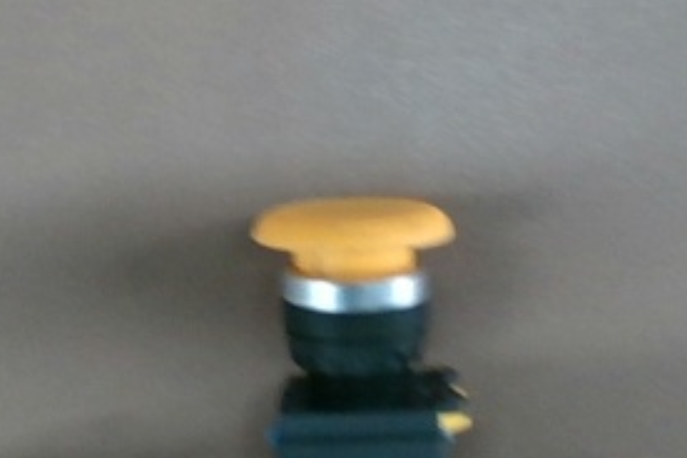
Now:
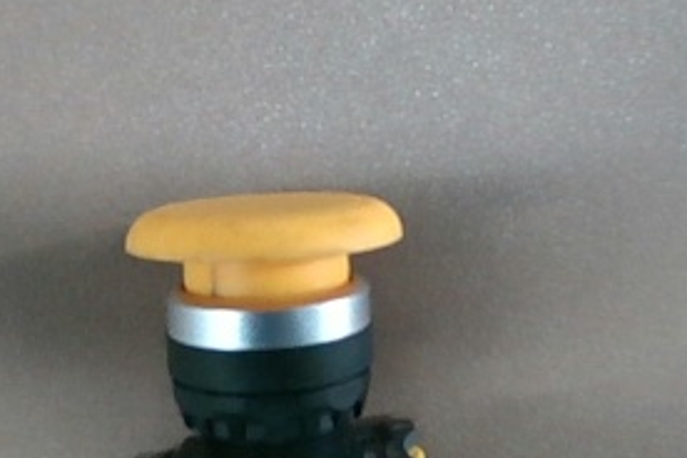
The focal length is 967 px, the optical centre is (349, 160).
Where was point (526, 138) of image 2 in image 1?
out of view
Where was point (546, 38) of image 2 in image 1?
out of view
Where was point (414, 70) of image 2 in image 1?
out of view
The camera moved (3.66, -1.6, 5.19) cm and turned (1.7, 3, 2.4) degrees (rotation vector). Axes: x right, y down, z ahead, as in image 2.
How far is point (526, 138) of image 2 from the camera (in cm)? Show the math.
Match in image 1: out of view, so can't triangulate
Depth ≈ 15.6 cm
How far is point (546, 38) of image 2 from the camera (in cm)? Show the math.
Match in image 1: out of view, so can't triangulate
Depth ≈ 15.7 cm
